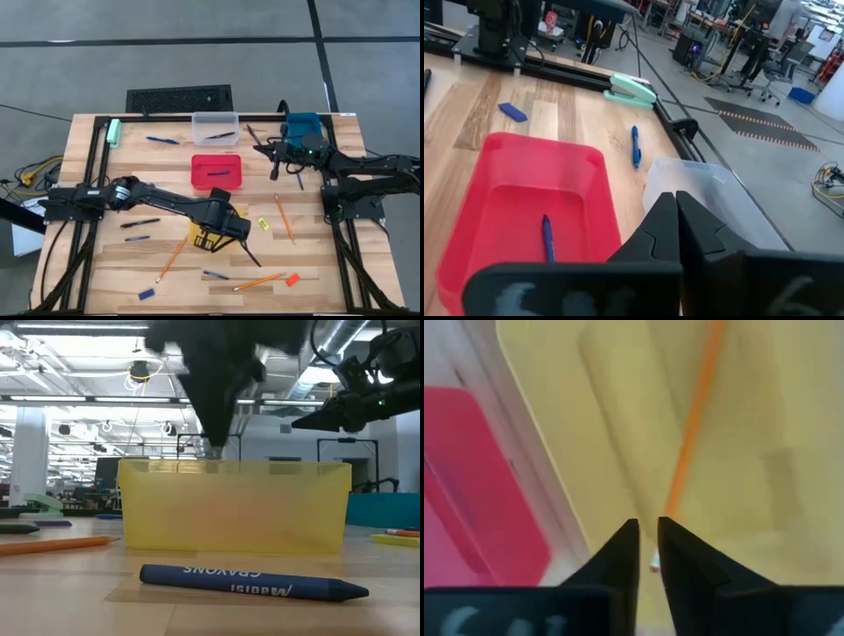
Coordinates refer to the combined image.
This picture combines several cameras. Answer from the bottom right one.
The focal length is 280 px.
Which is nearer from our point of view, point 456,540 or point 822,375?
point 822,375

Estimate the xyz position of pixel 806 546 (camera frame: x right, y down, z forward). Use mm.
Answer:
(122, 48, 204)

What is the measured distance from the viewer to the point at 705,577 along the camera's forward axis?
0.204 feet

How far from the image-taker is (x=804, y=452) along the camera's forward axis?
18.2 centimetres

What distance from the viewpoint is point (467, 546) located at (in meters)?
0.283

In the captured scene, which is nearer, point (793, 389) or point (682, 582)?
point (682, 582)

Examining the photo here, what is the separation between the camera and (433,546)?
26.4 cm

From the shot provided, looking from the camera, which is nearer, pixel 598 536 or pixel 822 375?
pixel 822 375

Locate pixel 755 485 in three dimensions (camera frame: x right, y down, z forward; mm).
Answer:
(82, 5, 196)

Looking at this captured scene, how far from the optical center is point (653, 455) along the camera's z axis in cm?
20.4

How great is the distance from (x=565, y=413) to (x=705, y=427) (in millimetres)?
100

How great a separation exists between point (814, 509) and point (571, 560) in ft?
0.649

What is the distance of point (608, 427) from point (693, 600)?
0.154 m

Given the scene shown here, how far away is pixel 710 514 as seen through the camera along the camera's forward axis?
21.1 cm

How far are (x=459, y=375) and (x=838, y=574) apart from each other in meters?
0.320

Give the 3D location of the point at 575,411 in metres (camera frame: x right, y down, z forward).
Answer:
(-0.043, -0.048, 0.205)

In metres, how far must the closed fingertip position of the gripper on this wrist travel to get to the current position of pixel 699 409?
0.107

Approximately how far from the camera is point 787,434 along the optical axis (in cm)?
18.0

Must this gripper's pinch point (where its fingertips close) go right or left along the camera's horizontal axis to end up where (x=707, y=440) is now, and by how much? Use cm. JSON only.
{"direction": "right", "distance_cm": 4.4}

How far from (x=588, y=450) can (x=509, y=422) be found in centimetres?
6.8

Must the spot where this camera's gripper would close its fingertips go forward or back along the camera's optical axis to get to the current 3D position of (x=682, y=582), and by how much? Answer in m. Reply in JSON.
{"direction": "back", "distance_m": 0.035}

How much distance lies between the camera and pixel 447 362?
21.3 centimetres

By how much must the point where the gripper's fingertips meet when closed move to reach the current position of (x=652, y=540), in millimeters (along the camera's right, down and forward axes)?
(10, 31, 121)

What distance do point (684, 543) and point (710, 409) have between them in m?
0.125

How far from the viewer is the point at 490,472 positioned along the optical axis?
211mm

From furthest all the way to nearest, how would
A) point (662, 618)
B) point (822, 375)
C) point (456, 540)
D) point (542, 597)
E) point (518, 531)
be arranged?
point (456, 540), point (662, 618), point (518, 531), point (822, 375), point (542, 597)

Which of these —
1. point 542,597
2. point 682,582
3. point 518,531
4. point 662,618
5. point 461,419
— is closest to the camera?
point 542,597
